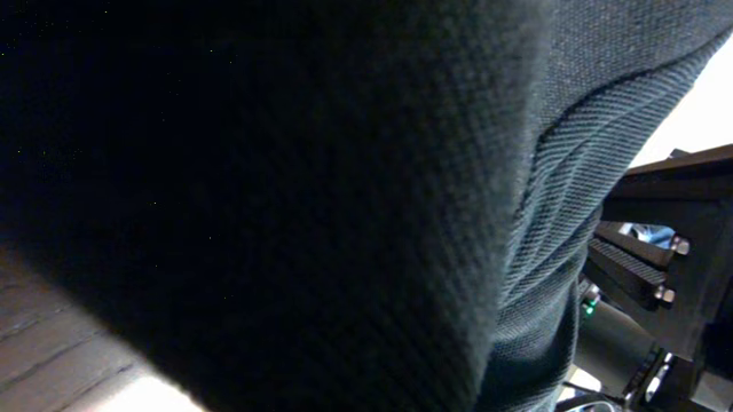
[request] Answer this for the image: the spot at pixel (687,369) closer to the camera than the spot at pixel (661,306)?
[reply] no
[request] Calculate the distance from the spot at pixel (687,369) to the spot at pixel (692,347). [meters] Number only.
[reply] 0.209
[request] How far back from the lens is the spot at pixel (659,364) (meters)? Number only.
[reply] 0.294
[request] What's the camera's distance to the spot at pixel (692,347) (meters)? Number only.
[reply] 0.129
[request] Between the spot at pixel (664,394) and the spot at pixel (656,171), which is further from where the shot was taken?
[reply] spot at pixel (664,394)
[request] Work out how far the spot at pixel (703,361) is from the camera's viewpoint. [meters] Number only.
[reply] 0.119
